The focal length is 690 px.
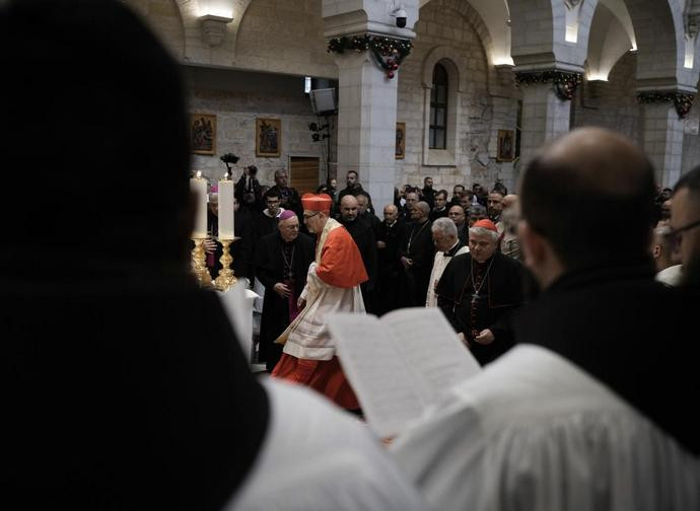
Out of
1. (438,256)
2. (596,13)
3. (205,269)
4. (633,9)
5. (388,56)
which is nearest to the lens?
(205,269)

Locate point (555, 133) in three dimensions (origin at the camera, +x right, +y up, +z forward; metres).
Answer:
(3.82, 2.27, 12.91)

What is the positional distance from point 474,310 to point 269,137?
10335 mm

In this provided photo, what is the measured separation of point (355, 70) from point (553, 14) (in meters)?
4.52

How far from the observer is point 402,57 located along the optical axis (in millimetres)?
9898

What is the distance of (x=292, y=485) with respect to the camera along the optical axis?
2.43 feet

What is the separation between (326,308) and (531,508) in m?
4.50

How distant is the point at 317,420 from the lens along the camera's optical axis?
802 mm

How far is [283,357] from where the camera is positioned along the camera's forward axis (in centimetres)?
580

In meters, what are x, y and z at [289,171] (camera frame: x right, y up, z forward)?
(-1.27, 1.76, 14.58)

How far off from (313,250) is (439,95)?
1142 centimetres

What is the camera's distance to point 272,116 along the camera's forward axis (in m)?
14.2

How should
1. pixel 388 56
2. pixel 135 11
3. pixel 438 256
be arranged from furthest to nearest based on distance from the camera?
pixel 388 56 > pixel 438 256 > pixel 135 11

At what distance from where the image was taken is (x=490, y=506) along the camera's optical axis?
3.69ft

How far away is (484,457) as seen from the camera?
1.15 meters

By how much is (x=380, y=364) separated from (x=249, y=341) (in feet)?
6.45

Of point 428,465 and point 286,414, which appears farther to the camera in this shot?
point 428,465

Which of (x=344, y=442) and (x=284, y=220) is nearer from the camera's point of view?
(x=344, y=442)

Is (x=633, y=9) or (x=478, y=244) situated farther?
(x=633, y=9)

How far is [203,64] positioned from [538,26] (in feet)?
19.9

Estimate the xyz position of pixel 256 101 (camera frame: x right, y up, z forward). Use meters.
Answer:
(-1.90, 3.11, 14.04)

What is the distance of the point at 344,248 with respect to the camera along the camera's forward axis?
5504mm

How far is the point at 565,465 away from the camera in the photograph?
3.78ft
